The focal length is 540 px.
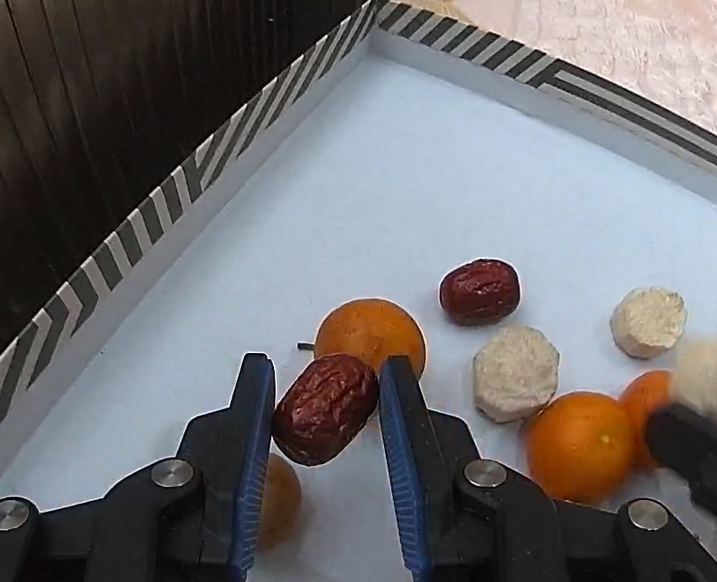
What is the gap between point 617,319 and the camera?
18.3 centimetres

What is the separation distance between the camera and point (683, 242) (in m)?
0.219

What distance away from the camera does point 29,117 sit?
25.7 centimetres

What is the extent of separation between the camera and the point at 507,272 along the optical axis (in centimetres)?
17.7

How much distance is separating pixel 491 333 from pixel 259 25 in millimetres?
400

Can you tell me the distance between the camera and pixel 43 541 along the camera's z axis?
0.065 meters

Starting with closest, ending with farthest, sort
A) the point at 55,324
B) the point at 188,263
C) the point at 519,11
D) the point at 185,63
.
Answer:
the point at 55,324
the point at 188,263
the point at 519,11
the point at 185,63

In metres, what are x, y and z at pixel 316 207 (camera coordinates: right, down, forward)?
(-0.016, -0.032, 0.209)

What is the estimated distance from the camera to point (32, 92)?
0.250 metres

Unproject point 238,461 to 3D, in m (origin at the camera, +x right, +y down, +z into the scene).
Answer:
(-0.019, 0.028, 0.084)

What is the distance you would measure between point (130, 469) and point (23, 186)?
0.214 metres

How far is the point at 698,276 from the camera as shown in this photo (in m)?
0.208

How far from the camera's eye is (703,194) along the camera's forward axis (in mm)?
235

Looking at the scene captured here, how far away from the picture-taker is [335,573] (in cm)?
13.6

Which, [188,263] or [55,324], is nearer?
[55,324]

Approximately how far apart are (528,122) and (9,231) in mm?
298

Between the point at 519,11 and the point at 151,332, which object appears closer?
the point at 151,332

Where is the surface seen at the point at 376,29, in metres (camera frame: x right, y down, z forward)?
(0.011, -0.134, 0.257)

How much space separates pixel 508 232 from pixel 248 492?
0.162 metres

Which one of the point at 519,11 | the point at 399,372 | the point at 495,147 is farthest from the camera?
the point at 519,11

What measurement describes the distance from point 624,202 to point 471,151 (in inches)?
3.01

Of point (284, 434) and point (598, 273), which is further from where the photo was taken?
point (598, 273)

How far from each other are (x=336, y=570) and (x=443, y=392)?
65mm
